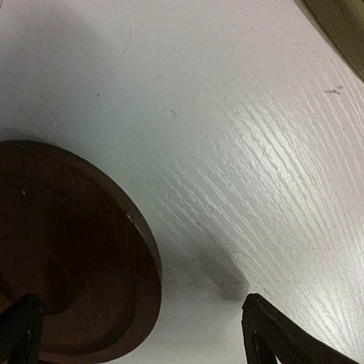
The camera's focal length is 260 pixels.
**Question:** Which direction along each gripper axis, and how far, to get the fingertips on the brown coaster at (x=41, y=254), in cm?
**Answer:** left 3.9, then up 2.2, then forward 0.8

